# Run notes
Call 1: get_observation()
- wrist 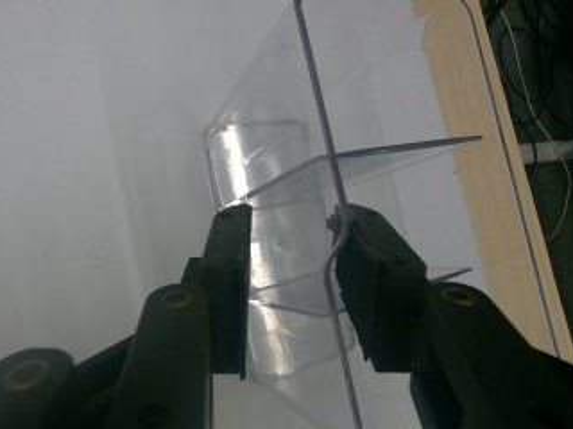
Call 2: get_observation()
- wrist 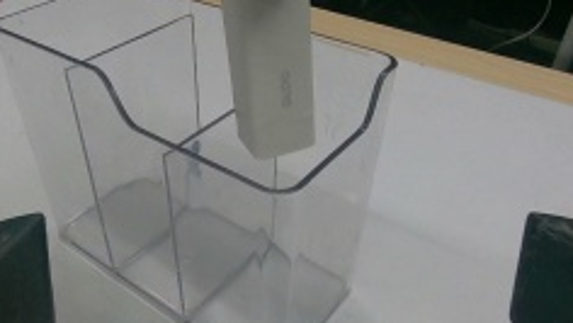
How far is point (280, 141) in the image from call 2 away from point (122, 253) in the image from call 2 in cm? 8.6 cm
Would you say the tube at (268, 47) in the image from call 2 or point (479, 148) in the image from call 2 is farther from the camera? point (479, 148) in the image from call 2
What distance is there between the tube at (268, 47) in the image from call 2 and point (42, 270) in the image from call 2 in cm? 8.5 cm
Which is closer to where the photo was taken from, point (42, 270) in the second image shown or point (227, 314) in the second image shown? point (42, 270) in the second image shown
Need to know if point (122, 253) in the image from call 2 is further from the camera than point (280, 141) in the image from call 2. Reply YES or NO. YES
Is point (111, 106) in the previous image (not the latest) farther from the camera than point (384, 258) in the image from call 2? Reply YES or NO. NO
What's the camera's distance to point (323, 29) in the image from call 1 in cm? 22.8 cm
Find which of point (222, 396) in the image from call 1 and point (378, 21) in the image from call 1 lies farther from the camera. point (378, 21) in the image from call 1
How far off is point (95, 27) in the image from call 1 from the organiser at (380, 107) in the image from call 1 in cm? 15.9 cm
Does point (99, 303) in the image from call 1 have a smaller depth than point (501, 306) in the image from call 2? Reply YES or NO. YES
